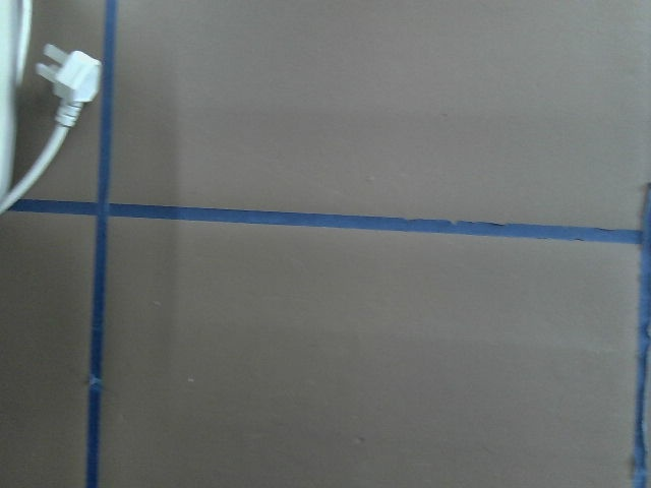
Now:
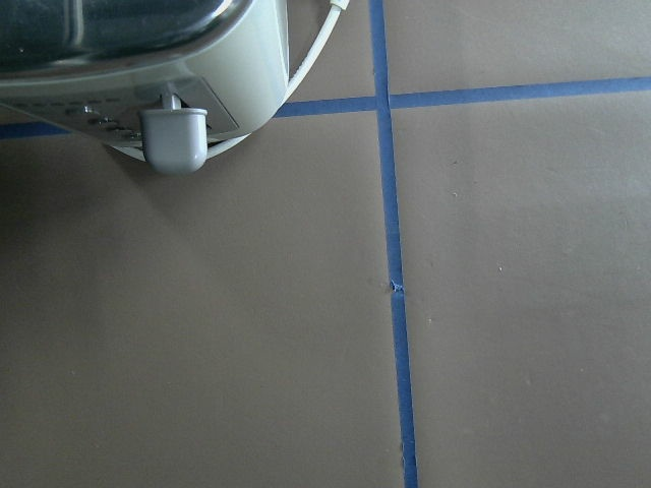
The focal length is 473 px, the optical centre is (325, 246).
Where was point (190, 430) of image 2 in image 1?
out of view
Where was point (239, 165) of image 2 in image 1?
out of view
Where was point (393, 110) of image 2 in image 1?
[110, 217]
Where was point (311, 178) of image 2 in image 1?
[33, 270]
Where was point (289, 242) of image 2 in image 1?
[8, 324]
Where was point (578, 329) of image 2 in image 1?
[259, 453]
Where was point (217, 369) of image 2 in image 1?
out of view
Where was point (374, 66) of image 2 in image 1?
[99, 176]
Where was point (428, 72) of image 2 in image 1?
[145, 187]
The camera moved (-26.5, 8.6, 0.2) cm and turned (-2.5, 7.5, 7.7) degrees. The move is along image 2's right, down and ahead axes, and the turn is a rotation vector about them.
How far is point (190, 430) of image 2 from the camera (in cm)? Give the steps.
Same point in image 1: out of view, so can't triangulate
Estimated depth ≈ 34.7 cm
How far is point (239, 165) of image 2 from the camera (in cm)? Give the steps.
Same point in image 1: out of view, so can't triangulate
Estimated depth ≈ 33.9 cm
